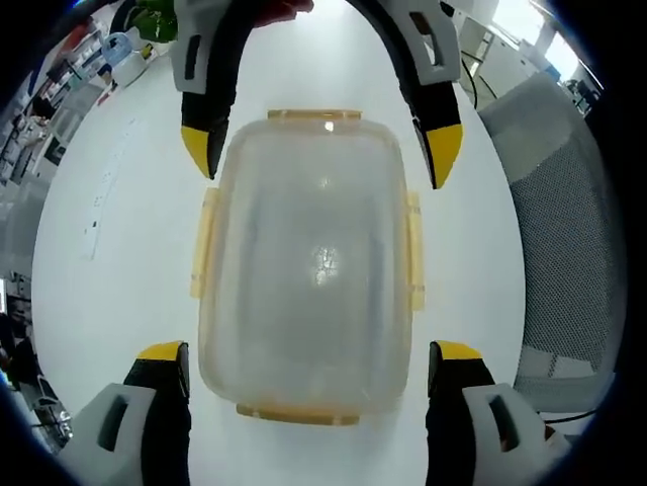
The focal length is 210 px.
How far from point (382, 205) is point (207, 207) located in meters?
0.166

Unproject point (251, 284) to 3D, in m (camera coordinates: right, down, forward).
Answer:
(-0.055, 0.032, 0.171)

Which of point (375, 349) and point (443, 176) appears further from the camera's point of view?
point (375, 349)

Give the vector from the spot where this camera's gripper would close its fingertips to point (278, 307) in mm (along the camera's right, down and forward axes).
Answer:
(-29, -1, 42)

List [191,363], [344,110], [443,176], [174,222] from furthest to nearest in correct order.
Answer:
[344,110] → [174,222] → [191,363] → [443,176]

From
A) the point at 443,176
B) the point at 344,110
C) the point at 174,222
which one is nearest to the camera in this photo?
the point at 443,176

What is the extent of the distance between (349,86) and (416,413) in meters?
0.379

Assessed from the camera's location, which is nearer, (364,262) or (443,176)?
(443,176)

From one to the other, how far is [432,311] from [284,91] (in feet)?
0.985

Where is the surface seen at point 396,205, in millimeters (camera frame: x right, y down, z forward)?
(72, -37, 183)

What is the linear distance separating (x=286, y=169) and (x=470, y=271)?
0.204 meters

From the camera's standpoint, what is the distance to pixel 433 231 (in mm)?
177

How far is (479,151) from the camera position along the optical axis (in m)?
0.199

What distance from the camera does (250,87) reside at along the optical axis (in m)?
0.231

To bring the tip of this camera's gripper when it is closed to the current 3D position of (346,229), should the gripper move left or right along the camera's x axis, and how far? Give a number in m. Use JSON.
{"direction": "right", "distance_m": 0.027}

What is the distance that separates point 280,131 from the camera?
0.206 meters

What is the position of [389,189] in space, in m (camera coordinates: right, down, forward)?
(0.067, -0.052, 0.187)

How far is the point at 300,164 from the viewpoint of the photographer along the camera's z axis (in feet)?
0.640

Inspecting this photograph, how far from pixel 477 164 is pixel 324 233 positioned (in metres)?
0.211

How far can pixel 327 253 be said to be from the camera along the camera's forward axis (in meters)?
0.175

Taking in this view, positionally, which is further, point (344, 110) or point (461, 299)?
point (344, 110)

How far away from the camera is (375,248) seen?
0.573 feet

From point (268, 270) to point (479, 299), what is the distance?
202mm

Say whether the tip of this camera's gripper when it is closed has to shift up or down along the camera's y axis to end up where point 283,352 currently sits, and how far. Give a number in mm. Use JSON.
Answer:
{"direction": "down", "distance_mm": 37}

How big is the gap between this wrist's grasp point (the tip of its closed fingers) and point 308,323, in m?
0.040

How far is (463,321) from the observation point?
0.156m

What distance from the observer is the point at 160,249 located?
0.592 ft
